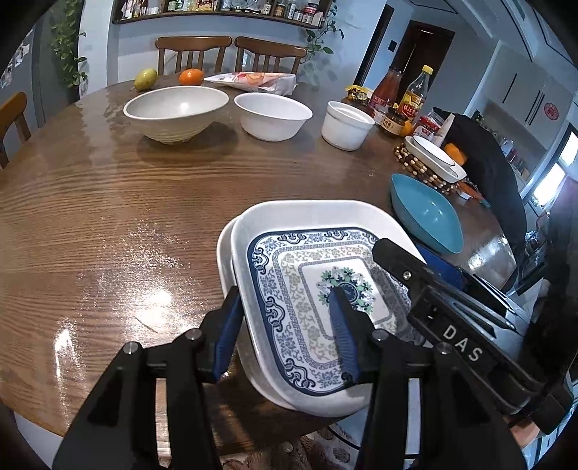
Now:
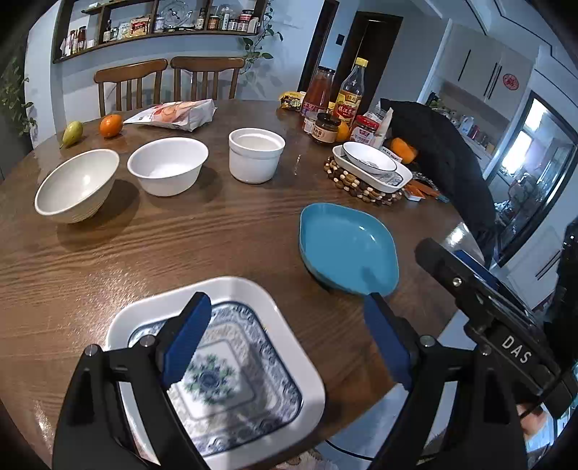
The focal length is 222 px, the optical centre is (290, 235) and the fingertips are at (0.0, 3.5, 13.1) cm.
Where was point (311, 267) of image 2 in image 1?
[406, 218]
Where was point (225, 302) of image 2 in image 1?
[353, 228]
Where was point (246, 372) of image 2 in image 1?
[380, 290]
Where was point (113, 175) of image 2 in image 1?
[225, 105]
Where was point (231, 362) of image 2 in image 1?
[367, 278]
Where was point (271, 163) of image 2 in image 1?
[361, 134]
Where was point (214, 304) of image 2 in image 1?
[344, 227]
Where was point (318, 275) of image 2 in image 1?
[413, 225]
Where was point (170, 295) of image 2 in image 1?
[305, 204]
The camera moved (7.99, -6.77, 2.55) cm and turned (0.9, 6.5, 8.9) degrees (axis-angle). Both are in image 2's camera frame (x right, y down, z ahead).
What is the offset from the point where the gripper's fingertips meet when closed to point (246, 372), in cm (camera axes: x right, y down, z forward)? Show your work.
In image 1: (380, 290)
Lens distortion: too large to triangulate
Depth ≈ 14.6 cm
Right of the camera ≈ -3.4 cm
Down from the camera ≈ 10.6 cm
Offset = (right, down, depth) - fingertips = (-3.4, 10.6, 14.6) - (0.0, 3.5, 13.1) = (-3.4, 7.1, 1.5) cm
Between the fingers? no
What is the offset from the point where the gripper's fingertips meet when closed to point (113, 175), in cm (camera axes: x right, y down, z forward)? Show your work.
In image 1: (225, 105)
Lens distortion: too large to triangulate
Depth ≈ 19.2 cm
Right of the camera ≈ -20.8 cm
Down from the camera ≈ -7.1 cm
Offset = (right, down, depth) - fingertips = (-20.8, -7.1, 19.2) - (0.0, 3.5, 13.1) = (-20.8, -10.6, 6.1) cm
Between the fingers? no
